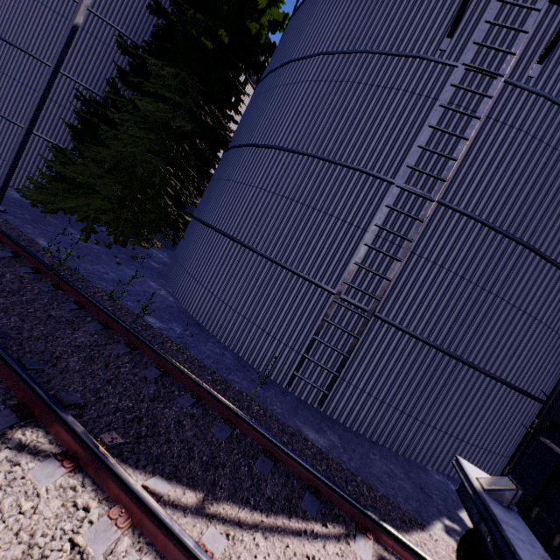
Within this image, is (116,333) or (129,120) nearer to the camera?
(116,333)

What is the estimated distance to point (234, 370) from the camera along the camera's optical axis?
682 centimetres

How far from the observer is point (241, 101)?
46.1 feet

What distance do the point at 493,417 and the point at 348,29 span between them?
11.4 meters

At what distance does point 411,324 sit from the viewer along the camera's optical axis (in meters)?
6.78

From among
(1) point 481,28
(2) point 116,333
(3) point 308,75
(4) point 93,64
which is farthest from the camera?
(4) point 93,64

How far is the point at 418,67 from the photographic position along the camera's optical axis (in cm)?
699

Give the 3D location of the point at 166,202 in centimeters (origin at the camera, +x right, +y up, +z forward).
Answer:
(-489, 334, 1209)

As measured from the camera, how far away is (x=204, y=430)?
13.6 ft

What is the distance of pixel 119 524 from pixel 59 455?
903 millimetres

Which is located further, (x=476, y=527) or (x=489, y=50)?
(x=489, y=50)

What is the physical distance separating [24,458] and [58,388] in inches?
41.4

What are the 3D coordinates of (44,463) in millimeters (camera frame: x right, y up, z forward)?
(-2209, -1717, 2623)

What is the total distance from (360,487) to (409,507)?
48.5 inches

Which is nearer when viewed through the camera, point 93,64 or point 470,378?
point 470,378

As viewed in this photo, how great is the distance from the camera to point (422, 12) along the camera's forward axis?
7.15 metres

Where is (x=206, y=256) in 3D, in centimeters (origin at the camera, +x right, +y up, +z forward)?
(-245, 78, 939)

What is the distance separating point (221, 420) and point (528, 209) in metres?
8.09

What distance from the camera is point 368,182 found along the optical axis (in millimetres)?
7113

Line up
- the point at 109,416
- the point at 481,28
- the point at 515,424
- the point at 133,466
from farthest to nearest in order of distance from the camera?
the point at 515,424 → the point at 481,28 → the point at 109,416 → the point at 133,466

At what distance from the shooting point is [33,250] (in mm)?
7203

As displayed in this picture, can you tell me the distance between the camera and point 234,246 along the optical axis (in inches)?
341

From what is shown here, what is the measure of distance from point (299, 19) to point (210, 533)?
1424 cm
